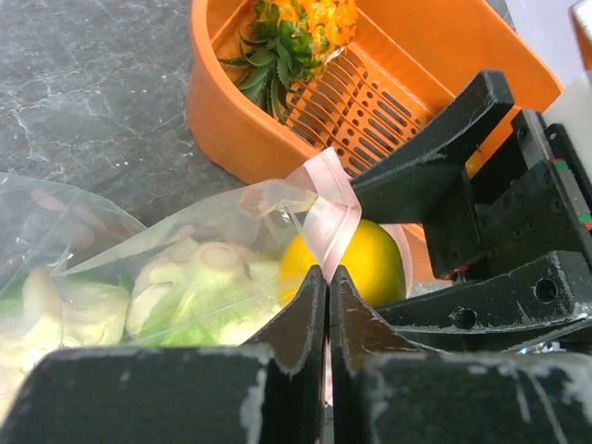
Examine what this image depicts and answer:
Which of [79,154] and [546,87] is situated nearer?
[79,154]

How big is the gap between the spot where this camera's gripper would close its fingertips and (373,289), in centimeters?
5.0

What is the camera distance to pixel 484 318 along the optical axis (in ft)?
0.447

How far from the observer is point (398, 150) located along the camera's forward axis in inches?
7.47

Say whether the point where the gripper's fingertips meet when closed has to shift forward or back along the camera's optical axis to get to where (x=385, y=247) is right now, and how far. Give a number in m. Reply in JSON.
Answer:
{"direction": "forward", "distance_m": 0.050}

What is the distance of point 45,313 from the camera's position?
32.8cm

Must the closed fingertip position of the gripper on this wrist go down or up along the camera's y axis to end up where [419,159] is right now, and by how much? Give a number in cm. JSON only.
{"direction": "up", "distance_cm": 4.8}

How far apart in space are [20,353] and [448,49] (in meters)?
0.503

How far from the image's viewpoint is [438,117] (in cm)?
17.7

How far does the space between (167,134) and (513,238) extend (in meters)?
0.345

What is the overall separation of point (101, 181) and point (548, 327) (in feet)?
1.208

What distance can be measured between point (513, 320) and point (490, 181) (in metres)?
0.079

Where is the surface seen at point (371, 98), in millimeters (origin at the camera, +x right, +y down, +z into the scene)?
(96, -156, 499)

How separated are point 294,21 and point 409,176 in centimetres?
24.6

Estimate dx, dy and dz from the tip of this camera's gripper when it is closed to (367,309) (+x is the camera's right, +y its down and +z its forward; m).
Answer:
(0.006, 0.003, -0.049)

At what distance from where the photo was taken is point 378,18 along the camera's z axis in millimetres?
455

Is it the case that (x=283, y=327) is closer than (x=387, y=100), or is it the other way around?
(x=283, y=327)

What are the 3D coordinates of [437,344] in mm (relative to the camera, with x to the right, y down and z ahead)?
(55, 48, 152)

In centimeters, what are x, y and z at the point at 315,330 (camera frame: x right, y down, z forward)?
(0.5, 2.4, 8.9)

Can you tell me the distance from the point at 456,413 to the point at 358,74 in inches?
19.98

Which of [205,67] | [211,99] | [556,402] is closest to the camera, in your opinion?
[556,402]

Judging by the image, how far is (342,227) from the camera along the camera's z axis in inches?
6.68

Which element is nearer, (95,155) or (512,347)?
(512,347)

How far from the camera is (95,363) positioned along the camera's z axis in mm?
35

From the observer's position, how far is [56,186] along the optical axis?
0.361 m

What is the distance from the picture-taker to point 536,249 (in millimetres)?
142

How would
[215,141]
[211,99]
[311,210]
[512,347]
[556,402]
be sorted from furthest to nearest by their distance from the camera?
[215,141]
[211,99]
[311,210]
[512,347]
[556,402]
